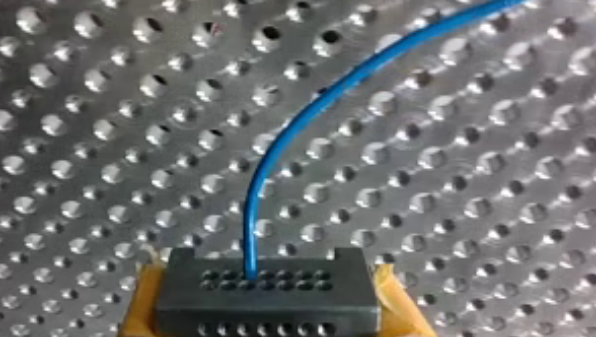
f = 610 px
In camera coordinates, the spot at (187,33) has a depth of 20.5 centimeters.
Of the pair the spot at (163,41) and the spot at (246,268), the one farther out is the spot at (163,41).
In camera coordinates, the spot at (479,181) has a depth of 23.0 centimeters.
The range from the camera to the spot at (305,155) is 22.8 centimeters.
